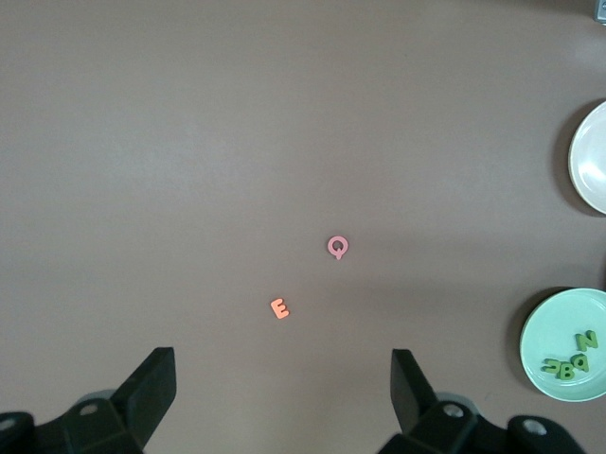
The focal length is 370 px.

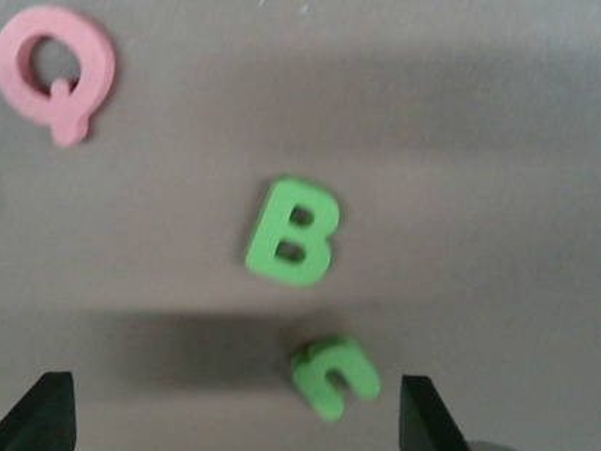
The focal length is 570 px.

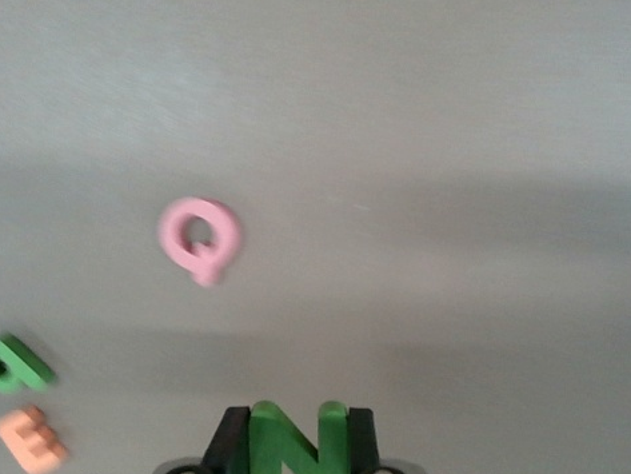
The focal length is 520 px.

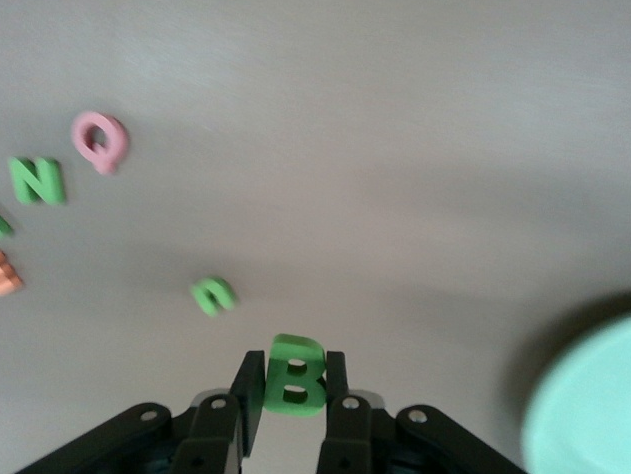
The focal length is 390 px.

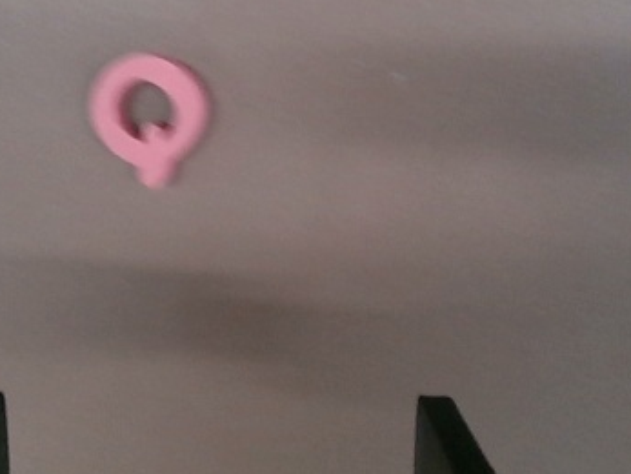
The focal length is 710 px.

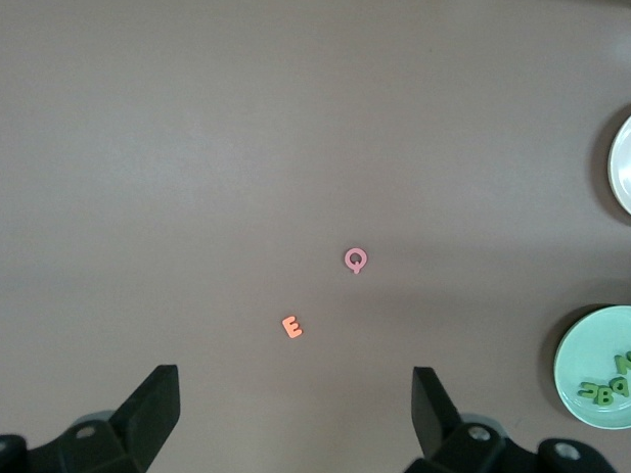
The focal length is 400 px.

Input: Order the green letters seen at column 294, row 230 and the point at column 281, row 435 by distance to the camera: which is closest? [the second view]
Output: the green letters seen at column 294, row 230
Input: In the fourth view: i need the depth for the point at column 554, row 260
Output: 25.6 centimeters
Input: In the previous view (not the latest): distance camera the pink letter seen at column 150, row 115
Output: 20.9 centimeters
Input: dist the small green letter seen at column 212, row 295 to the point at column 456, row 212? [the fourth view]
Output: 18.1 centimeters
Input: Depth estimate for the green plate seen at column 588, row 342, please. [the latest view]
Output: 62.0 centimeters
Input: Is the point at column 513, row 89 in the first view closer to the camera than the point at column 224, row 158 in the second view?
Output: no
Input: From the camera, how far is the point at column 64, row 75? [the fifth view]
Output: 20.6 centimeters
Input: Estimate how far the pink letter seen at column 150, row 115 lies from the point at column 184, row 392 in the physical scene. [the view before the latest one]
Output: 9.5 centimeters
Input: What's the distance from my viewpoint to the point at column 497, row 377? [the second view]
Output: 20.4 centimeters
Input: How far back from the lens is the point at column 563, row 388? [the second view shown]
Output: 20.7 centimeters
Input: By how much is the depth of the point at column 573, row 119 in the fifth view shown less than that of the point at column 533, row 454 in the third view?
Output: 3.5 centimeters
